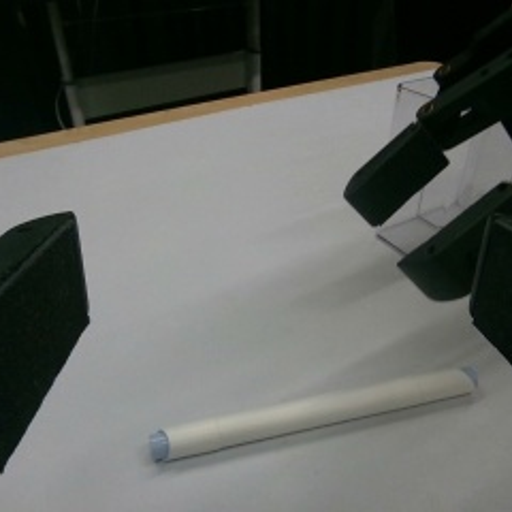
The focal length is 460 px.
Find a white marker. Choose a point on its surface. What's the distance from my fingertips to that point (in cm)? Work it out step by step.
Where the fingertips would meet: pixel (288, 264), depth ≈ 11.2 cm
White marker: pixel (205, 436), depth ≈ 19.3 cm
Ahead = object depth - fingertip depth = 19.3 - 11.2 = 8.1 cm
Right of the fingertips ≈ -2.7 cm
Down from the fingertips ≈ 7.3 cm
Straight-line distance = √(ahead² + right² + down²) = √(8.1² + (-2.7)² + 7.3²) = 11.2 cm
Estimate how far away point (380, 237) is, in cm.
32.6
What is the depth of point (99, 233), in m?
0.341
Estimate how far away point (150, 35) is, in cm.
181.6
